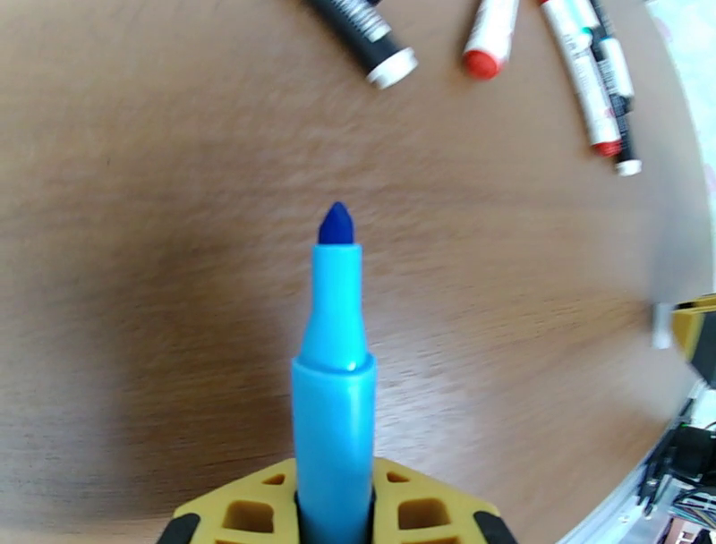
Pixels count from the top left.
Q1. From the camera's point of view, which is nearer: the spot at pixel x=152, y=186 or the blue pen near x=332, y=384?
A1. the blue pen near x=332, y=384

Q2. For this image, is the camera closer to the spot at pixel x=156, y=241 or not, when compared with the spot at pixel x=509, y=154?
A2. yes

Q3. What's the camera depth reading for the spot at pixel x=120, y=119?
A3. 0.090 meters

